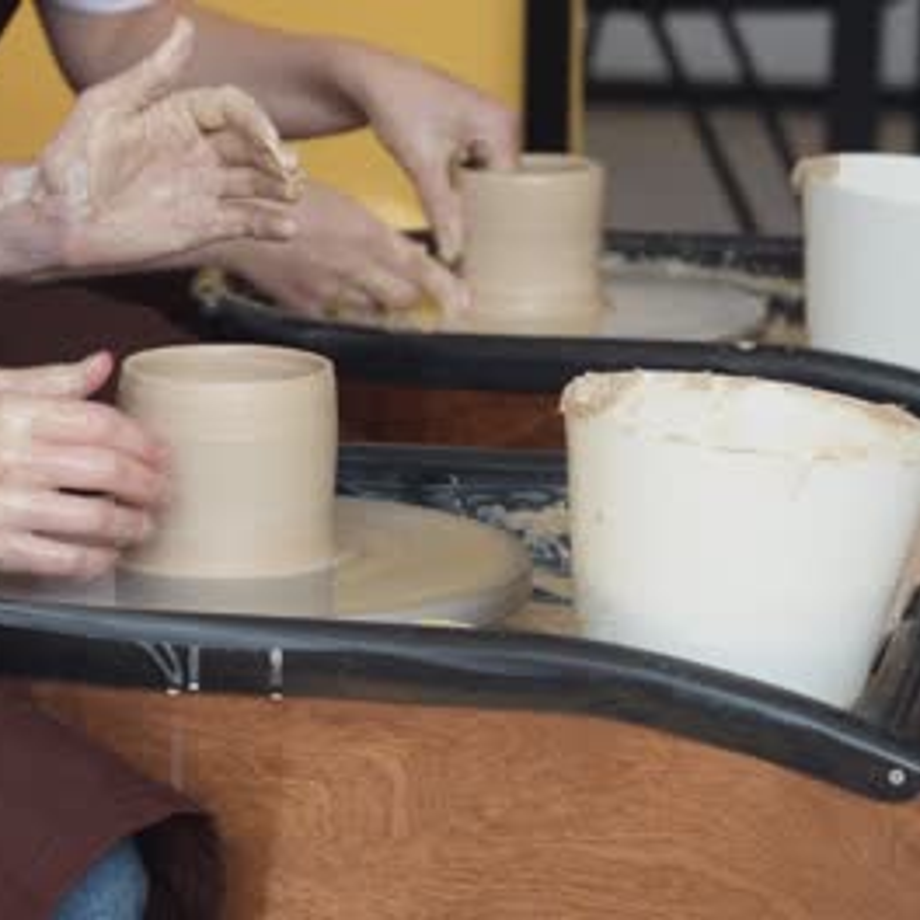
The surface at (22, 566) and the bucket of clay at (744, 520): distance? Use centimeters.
Approx. 39.4 cm.

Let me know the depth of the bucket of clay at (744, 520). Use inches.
Approx. 80.0 in.

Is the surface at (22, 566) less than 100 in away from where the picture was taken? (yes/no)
Yes.

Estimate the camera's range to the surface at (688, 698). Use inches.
Approx. 78.0 in.

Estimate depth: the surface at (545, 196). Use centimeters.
Approx. 282.0 cm.

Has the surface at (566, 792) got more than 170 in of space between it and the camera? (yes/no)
No.

